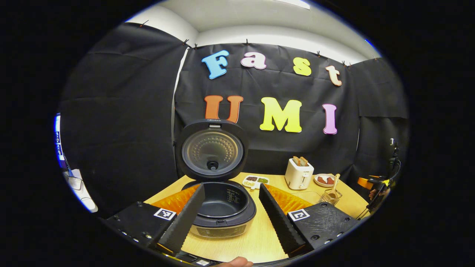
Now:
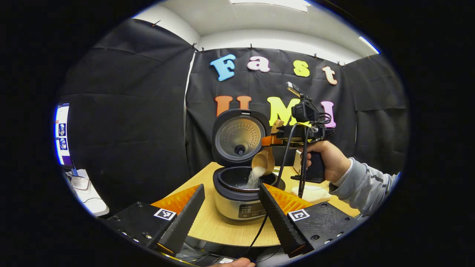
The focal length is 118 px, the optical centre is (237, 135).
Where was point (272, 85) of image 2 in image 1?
[268, 84]
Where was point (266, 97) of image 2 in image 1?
[260, 97]
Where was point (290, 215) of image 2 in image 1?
on the gripper
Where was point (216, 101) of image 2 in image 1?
[206, 100]
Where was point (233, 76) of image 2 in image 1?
[225, 74]
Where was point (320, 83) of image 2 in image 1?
[323, 84]
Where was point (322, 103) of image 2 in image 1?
[323, 106]
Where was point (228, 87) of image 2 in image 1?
[219, 86]
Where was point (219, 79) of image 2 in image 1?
[210, 77]
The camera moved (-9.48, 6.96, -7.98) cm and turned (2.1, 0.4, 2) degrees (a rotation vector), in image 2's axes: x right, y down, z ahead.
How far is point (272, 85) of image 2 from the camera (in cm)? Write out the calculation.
Same point in image 1: (268, 84)
Lens distortion: too large to triangulate
Depth ≈ 99.1 cm
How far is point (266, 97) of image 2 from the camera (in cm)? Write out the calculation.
Same point in image 1: (260, 97)
Lens distortion: too large to triangulate
Depth ≈ 100.5 cm
